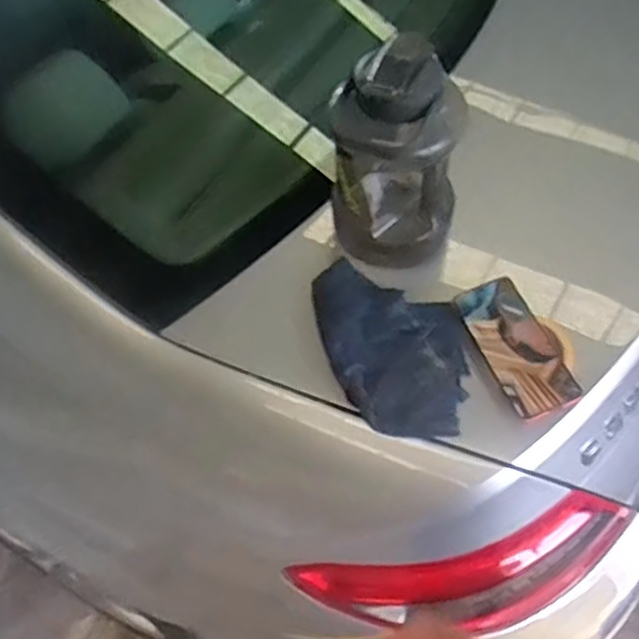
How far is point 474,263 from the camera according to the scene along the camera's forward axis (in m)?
2.11

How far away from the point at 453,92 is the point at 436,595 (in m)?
0.58

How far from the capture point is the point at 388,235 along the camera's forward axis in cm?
80.6

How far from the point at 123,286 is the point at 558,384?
572mm

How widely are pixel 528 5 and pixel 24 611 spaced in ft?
5.89

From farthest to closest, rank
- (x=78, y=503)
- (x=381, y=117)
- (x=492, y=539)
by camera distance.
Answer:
1. (x=78, y=503)
2. (x=492, y=539)
3. (x=381, y=117)

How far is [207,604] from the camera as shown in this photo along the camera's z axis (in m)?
0.99

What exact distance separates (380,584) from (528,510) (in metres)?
0.20

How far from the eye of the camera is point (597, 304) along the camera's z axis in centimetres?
195.7

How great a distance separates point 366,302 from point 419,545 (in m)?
0.30

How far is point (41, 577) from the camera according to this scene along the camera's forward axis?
1.60 meters

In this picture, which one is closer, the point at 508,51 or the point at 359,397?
the point at 359,397

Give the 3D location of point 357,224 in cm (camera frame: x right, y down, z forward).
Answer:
(4.2, -10.6, 74.6)

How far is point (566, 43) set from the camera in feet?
4.80

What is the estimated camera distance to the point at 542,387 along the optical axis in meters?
0.69

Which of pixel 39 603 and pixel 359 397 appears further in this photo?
pixel 39 603

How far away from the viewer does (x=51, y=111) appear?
0.98m

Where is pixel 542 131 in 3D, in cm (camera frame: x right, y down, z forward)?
(62.7, -52.9, 189.5)

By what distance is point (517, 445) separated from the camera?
2.257ft

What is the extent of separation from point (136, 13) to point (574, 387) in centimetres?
176.5

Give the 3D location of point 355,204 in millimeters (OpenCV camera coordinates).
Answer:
(39, -125, 730)

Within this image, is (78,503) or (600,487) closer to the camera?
(600,487)

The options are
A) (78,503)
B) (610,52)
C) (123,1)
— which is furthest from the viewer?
(123,1)
